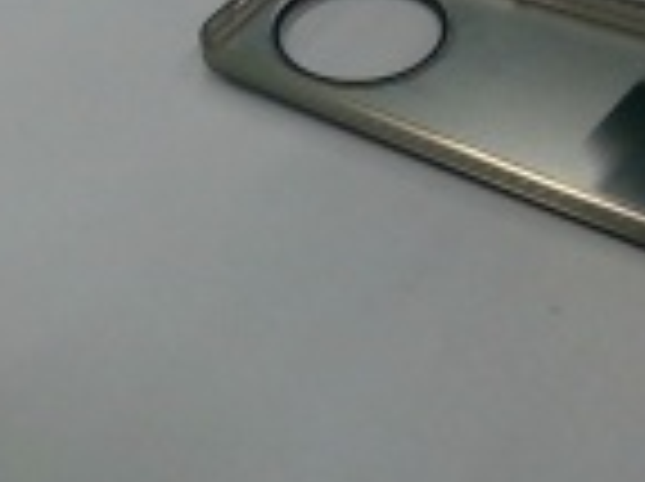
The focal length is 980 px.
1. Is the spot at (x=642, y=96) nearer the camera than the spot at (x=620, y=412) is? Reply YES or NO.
NO
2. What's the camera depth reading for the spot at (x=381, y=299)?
Its depth is about 23.6 cm.
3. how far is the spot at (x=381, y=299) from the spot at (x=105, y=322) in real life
I get 6.6 cm.
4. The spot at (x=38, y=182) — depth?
It's 27.2 cm away.
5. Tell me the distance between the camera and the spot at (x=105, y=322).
About 23.7 cm.
